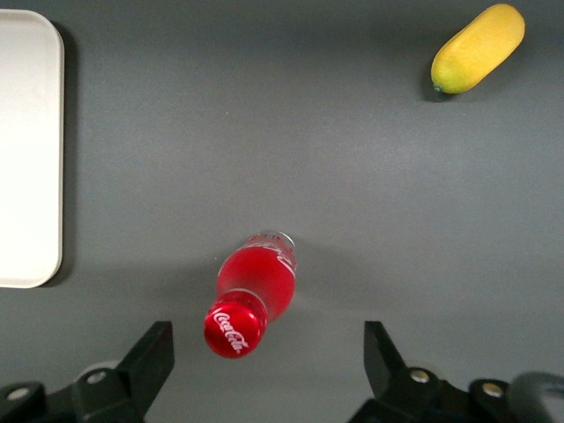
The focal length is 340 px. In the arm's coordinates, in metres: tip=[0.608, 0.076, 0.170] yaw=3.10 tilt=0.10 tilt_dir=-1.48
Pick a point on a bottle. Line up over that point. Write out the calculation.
Bottle: at (257, 275)
Going straight down, the gripper lands at: (264, 328)
Gap right in the picture ≈ -0.007 m
Gap up in the picture ≈ 0.018 m
Picture right, in the arm's axes = (cos(yaw), sin(yaw)) = (cos(3.10), sin(3.10)) = (-0.999, 0.042)
Picture up, in the arm's axes = (-sin(yaw), cos(yaw)) = (-0.042, -0.999)
Move = gap right · picture right + gap up · picture up = -0.007 · (-0.999, 0.042) + 0.018 · (-0.042, -0.999) = (0.006, -0.018) m
Goal = tip + move = (0.608, 0.076) + (0.006, -0.018) = (0.614, 0.058) m
Distance to move = √(0.006² + (-0.018)²) = 0.019 m
Lined up before the move (within 0.02 m)? 0.019 < 0.02, so yes
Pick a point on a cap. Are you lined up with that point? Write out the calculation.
Cap: at (235, 322)
Going straight down, the gripper lands at: (264, 328)
Gap right in the picture ≈ -0.011 m
Gap up in the picture ≈ 0.008 m
Picture right, in the arm's axes = (cos(yaw), sin(yaw)) = (cos(3.10), sin(3.10)) = (-0.999, 0.042)
Picture up, in the arm's axes = (-sin(yaw), cos(yaw)) = (-0.042, -0.999)
Move = gap right · picture right + gap up · picture up = -0.011 · (-0.999, 0.042) + 0.008 · (-0.042, -0.999) = (0.011, -0.008) m
Goal = tip + move = (0.608, 0.076) + (0.011, -0.008) = (0.619, 0.068) m
Distance to move = √(0.011² + (-0.008)²) = 0.014 m
Lined up (within 0.02 m)? 0.014 < 0.02, so yes
